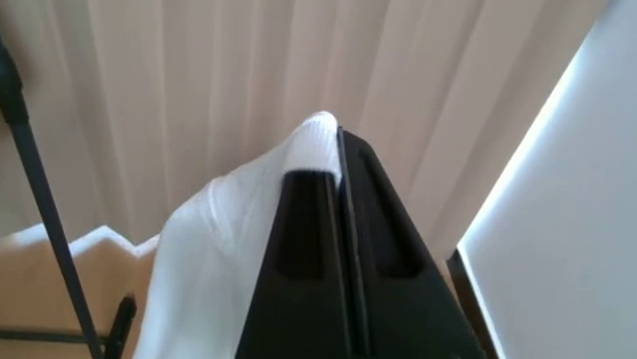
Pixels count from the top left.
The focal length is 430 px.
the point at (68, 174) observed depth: 112.1 cm
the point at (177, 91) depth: 100.8 cm
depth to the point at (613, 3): 84.7 cm
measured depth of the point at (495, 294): 121.3 cm
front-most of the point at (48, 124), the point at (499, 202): The point at (48, 124)
